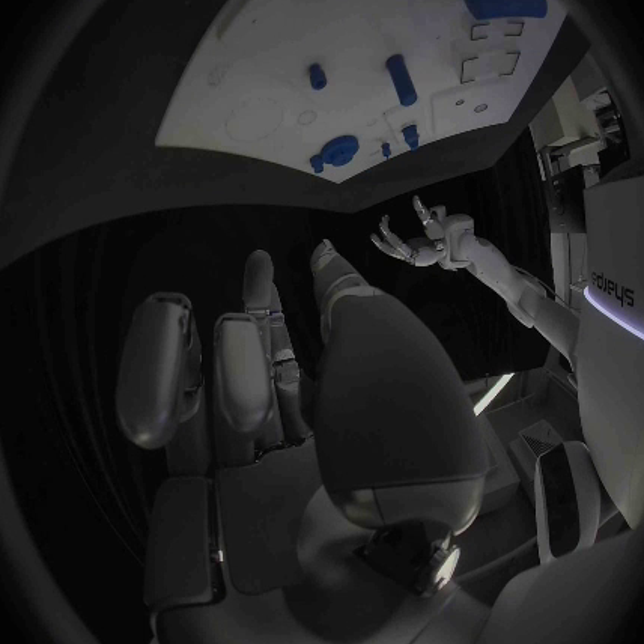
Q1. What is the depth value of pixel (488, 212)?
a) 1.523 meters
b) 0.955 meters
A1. b)

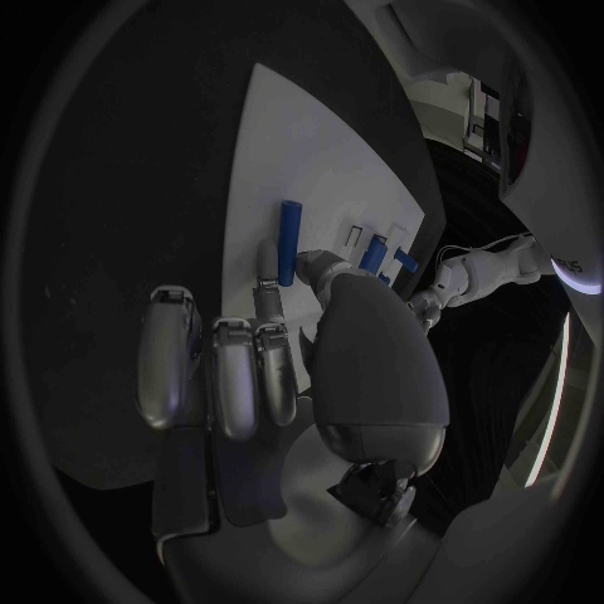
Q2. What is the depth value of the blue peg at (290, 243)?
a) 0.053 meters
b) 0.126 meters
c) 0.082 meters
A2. b)

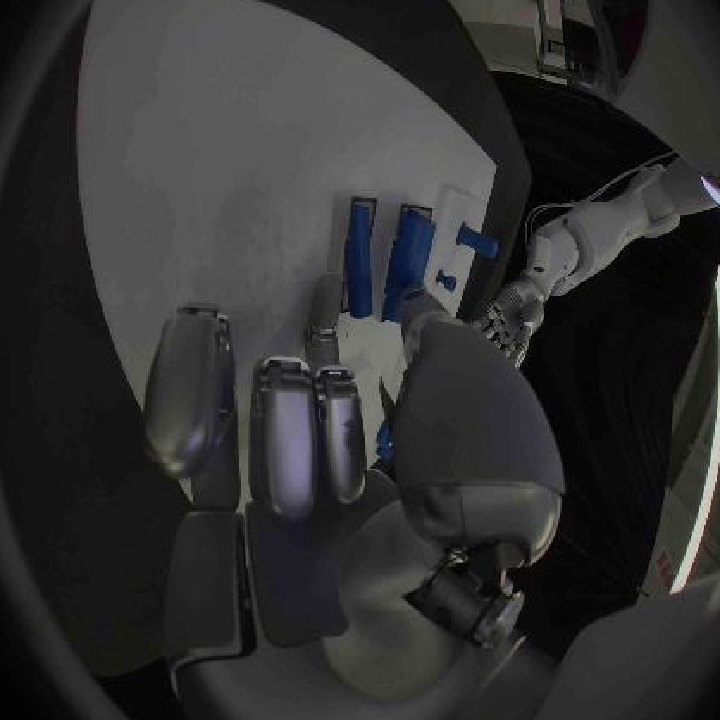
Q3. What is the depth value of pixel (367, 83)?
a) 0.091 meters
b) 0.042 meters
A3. a)

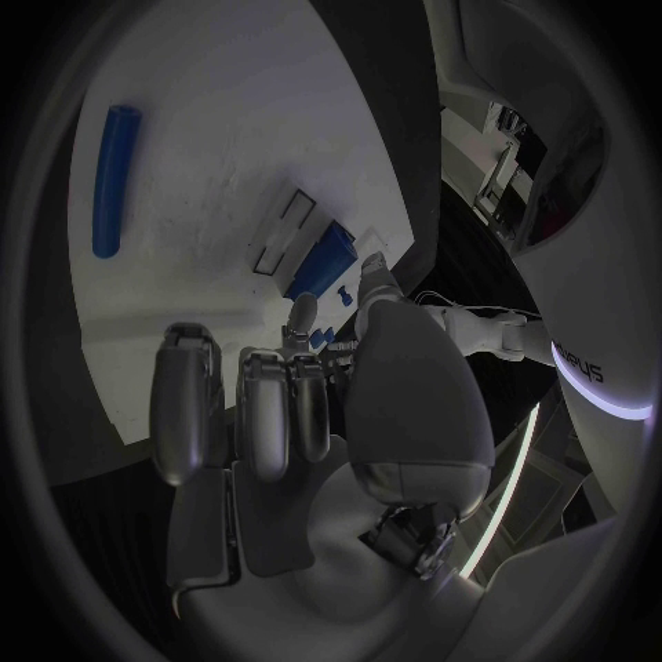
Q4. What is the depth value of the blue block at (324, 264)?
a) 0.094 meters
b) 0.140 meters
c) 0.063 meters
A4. b)

